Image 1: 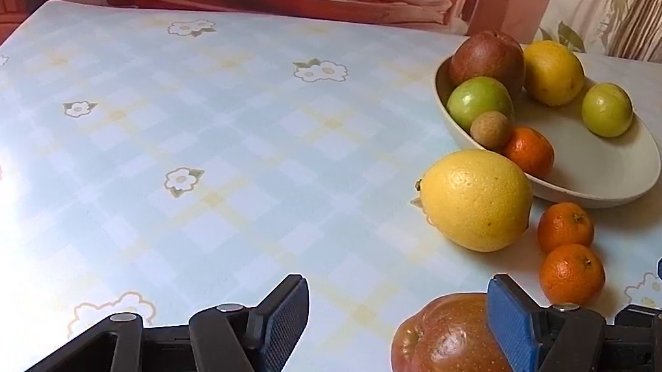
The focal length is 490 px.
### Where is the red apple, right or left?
Right.

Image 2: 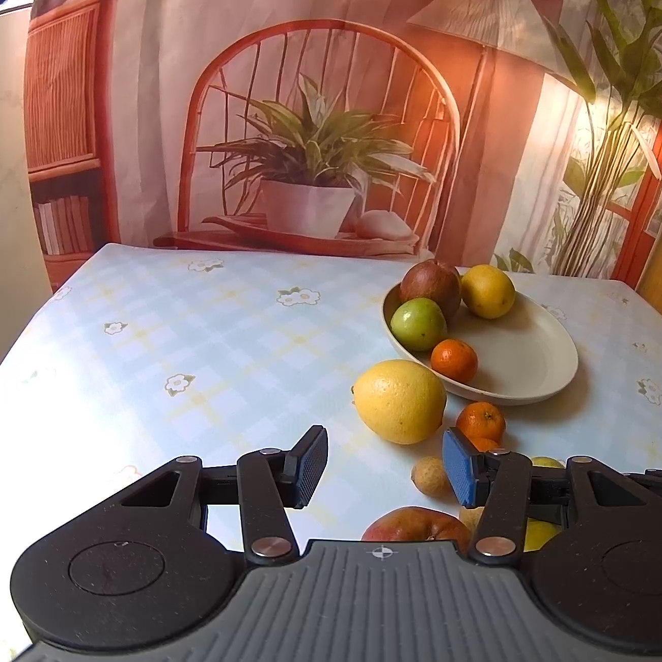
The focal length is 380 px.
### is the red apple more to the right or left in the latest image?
Right.

